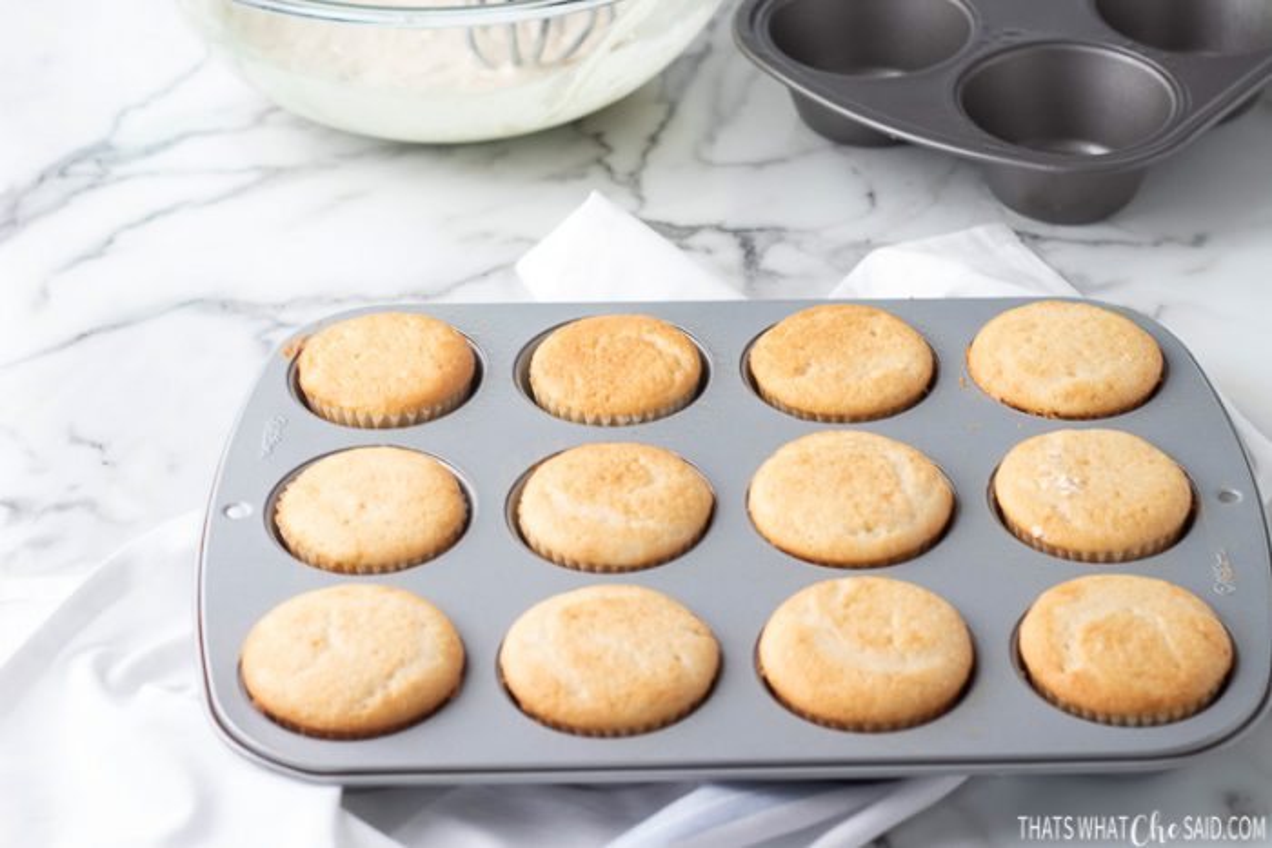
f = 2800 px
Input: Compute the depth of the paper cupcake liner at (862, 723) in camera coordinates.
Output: 90.6 cm
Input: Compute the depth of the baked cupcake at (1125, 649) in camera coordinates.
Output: 91.8 cm
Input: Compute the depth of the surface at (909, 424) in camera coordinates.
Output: 103.1 cm
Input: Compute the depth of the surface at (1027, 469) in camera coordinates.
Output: 99.3 cm
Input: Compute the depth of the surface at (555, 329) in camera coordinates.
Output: 108.2 cm
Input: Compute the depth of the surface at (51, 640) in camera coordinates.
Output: 99.4 cm
